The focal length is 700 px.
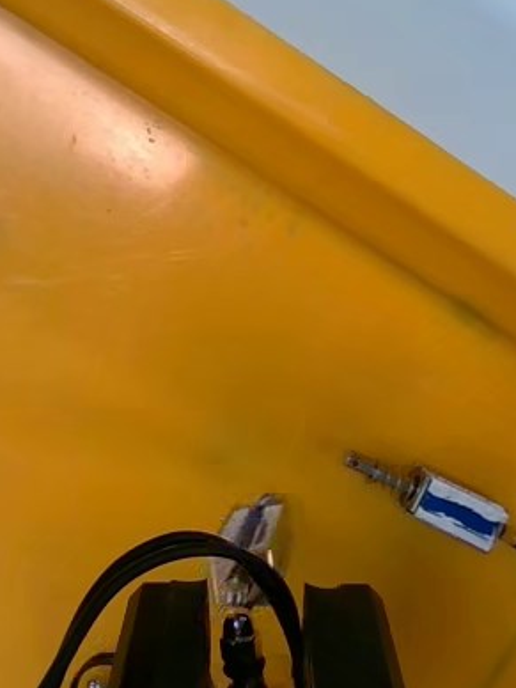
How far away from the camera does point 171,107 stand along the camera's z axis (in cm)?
20.3

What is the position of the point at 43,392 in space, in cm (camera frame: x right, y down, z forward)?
(-6.7, 1.5, 22.1)

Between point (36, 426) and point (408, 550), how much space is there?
0.421 ft

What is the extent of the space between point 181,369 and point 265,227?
5.2cm

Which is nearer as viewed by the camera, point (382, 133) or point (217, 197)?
point (382, 133)

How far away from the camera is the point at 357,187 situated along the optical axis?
0.169 m

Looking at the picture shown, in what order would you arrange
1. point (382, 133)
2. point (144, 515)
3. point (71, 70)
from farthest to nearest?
point (144, 515)
point (71, 70)
point (382, 133)

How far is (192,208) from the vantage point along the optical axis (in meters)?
0.218

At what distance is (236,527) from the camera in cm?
22.8

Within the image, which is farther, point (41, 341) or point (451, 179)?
point (41, 341)

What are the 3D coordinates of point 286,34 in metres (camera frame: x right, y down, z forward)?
(0.009, -0.099, 0.215)

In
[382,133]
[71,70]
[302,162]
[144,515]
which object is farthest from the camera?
[144,515]

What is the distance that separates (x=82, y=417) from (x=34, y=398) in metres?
0.016

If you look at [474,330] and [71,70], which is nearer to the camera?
[71,70]

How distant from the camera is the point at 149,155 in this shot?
214 mm

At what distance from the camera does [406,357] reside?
230 millimetres

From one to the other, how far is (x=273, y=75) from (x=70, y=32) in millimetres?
74

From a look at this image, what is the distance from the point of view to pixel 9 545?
22.6cm

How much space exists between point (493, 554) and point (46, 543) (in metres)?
0.148

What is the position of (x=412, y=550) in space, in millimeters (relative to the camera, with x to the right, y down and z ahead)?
(52, 68, 239)

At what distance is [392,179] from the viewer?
0.156m

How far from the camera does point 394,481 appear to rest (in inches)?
8.93

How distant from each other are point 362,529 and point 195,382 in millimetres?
74
